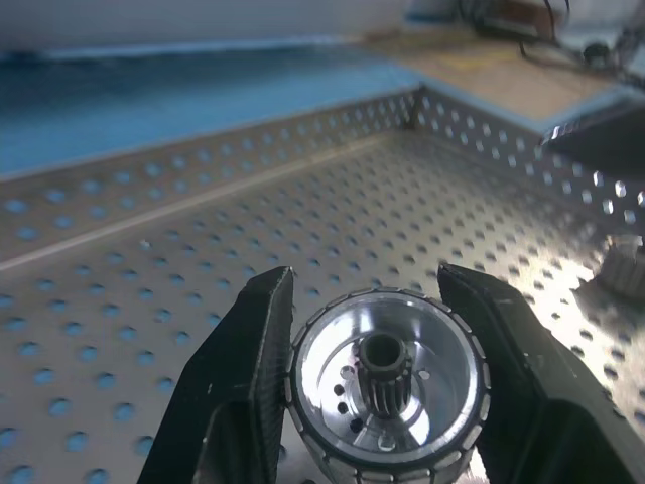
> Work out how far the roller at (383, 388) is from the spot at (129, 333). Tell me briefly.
Estimated: 12.5 centimeters.
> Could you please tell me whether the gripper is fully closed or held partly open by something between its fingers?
Partly open, around an object
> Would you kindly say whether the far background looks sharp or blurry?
Blurry and out of focus
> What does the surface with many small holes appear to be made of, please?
It appears to be made of metal.
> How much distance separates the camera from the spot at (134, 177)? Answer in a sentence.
The spot at (134, 177) sits about 20.2 centimeters away.
